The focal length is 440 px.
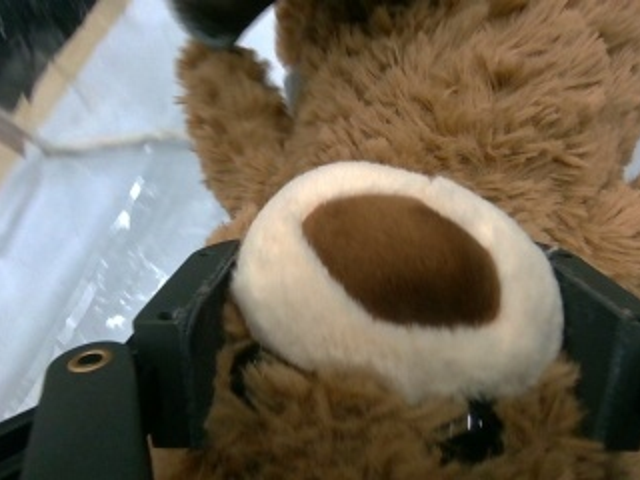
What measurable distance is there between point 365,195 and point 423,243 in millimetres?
17

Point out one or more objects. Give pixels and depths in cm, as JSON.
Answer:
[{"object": "cream muzzle", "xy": [397, 273], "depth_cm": 8.2}]

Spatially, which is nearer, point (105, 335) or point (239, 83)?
point (239, 83)

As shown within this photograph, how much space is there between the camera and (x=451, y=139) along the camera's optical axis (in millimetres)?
133

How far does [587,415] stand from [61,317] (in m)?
0.28

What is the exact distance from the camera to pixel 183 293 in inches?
3.06

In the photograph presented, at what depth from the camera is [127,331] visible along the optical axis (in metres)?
0.24

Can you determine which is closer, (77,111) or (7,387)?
(7,387)

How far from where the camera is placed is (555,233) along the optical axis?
0.11m

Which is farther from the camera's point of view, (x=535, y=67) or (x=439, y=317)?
(x=535, y=67)

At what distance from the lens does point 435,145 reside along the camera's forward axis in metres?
0.13

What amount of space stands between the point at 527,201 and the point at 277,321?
0.08 metres

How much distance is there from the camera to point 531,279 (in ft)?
0.26

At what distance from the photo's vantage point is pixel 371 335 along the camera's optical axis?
77mm

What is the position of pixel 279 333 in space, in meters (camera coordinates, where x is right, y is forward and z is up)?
(-0.007, 0.080, -0.017)

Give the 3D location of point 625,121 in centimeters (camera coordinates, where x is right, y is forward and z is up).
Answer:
(9.7, 13.3, 3.8)

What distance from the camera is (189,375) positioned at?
7.0cm

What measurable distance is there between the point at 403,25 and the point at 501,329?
11.4 cm
